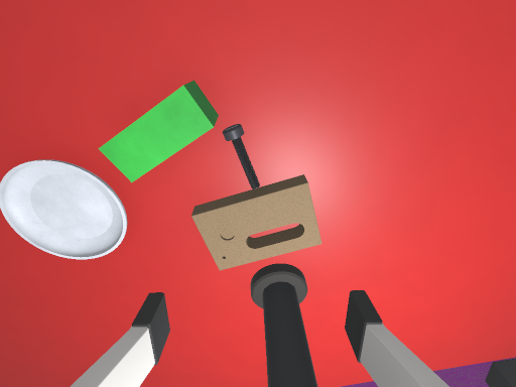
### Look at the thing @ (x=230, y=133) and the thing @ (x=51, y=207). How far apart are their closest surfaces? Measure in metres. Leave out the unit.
0.15

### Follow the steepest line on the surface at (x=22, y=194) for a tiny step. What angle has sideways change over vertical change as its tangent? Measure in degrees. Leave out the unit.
68

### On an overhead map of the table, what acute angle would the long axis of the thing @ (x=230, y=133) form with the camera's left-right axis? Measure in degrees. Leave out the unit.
70

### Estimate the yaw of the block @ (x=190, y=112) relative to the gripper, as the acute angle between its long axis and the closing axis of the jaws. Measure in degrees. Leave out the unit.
32

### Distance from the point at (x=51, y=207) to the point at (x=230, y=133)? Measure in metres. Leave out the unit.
0.25

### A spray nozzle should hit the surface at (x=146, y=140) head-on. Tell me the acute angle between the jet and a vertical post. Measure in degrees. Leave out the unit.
0

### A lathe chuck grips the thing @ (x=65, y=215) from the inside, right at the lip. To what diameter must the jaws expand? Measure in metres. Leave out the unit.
0.14

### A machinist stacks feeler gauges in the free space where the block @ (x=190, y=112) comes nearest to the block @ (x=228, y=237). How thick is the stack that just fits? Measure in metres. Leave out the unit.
0.08

